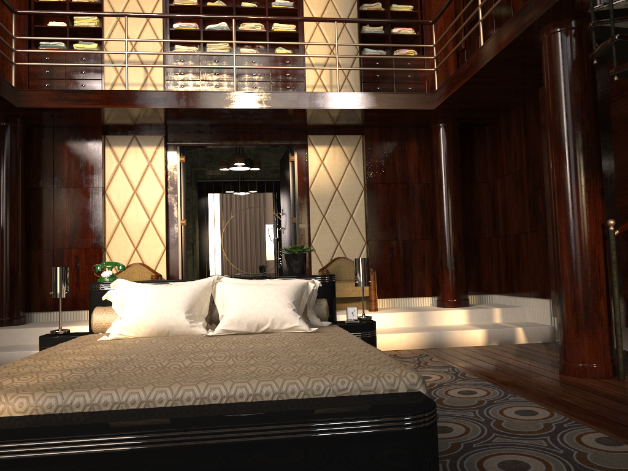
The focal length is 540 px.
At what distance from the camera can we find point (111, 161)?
556 cm

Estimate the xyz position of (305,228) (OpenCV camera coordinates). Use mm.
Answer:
(-96, -76, 5894)

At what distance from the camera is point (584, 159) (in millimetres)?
3305

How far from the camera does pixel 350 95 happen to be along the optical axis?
515cm

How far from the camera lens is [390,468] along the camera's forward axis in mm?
1331

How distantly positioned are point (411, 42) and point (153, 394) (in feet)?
19.0

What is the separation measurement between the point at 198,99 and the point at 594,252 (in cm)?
350

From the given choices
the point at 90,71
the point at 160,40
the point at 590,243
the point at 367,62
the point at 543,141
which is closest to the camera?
the point at 590,243

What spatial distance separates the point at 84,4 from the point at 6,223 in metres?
2.53

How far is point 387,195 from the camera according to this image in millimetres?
5795

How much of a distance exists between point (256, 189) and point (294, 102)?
8.92ft

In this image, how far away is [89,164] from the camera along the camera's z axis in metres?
5.45

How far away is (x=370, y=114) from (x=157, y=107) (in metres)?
2.02

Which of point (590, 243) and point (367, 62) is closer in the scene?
point (590, 243)

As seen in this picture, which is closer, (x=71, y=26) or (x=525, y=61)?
(x=525, y=61)

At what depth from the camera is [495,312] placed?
5.18 meters

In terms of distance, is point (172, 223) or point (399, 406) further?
point (172, 223)

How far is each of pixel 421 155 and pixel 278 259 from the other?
2696 millimetres

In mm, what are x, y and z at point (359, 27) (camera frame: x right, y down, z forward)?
(513, -2339, 6109)

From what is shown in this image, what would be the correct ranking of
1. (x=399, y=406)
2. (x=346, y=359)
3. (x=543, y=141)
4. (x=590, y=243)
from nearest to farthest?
(x=399, y=406) → (x=346, y=359) → (x=590, y=243) → (x=543, y=141)

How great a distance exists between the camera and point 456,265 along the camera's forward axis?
5.44m

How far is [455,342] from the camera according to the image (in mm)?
4639

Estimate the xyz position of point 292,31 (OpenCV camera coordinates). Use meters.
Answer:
(-0.24, -2.26, 6.03)
